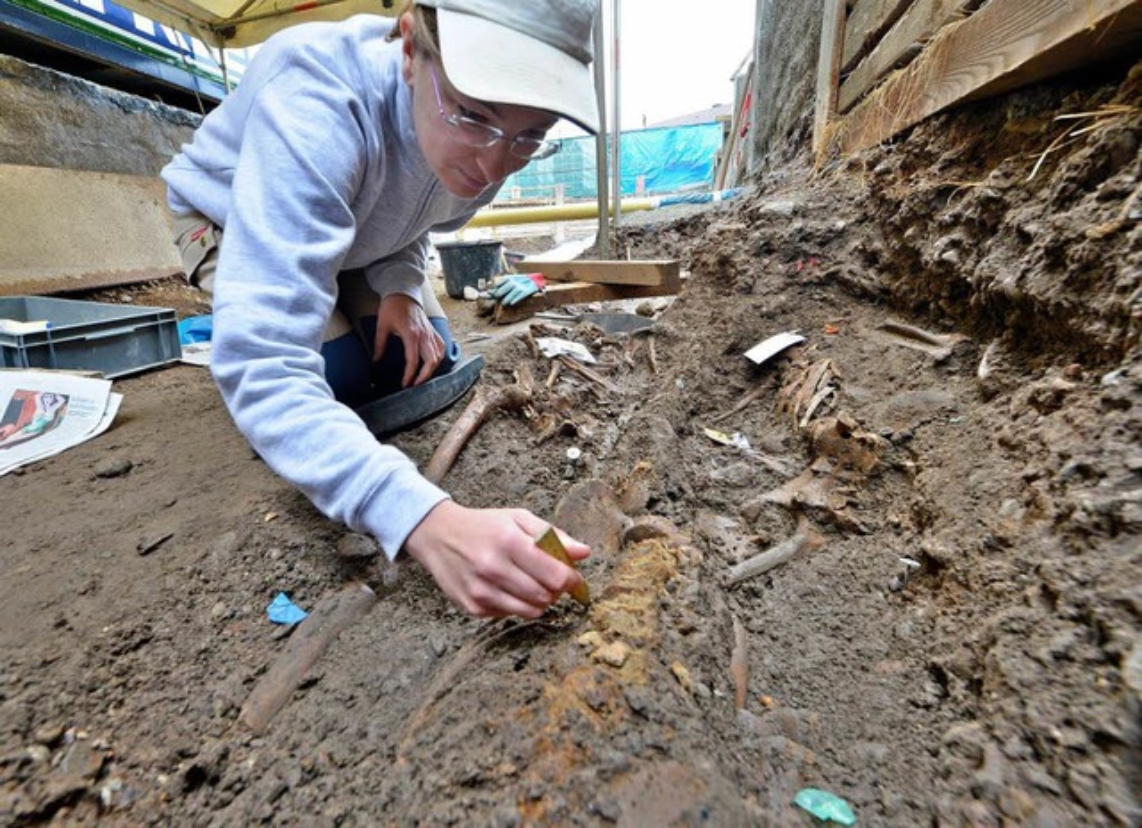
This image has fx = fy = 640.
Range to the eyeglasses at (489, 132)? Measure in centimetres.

~71.2 cm

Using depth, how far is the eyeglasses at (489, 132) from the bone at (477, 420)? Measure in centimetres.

~56.9 cm

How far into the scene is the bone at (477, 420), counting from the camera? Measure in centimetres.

~117.3 cm

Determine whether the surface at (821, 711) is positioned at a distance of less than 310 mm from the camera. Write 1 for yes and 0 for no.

0

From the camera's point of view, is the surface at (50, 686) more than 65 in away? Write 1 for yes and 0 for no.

0

